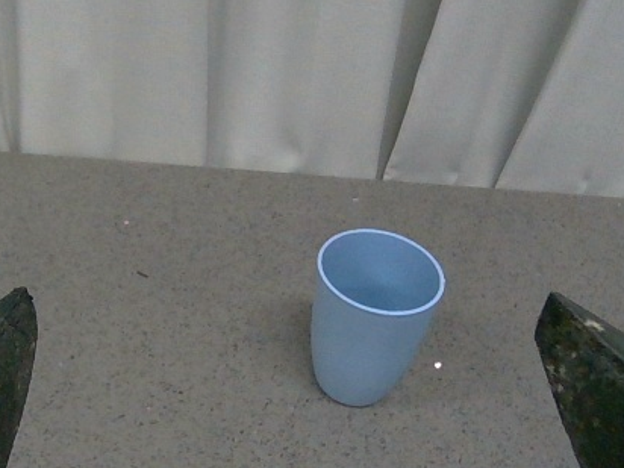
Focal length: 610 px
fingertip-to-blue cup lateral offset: Right by 10 cm
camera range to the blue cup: 42 cm
